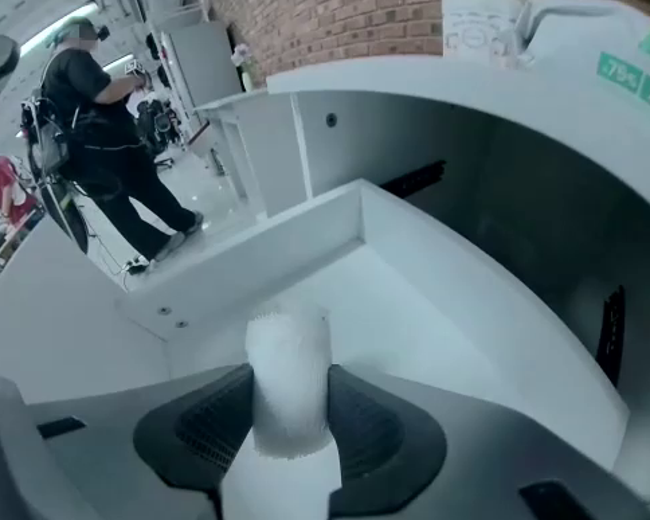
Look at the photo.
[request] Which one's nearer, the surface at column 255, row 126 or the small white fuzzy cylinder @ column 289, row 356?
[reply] the small white fuzzy cylinder @ column 289, row 356
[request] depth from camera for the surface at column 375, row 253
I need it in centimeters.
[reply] 26.7 cm
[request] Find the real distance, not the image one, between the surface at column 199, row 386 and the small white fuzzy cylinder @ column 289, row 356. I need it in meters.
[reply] 0.044 m
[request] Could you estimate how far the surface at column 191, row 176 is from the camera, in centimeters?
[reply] 192.7 cm
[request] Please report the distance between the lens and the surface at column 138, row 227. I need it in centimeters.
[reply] 84.4 cm
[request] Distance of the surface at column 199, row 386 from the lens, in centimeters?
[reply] 6.7 cm
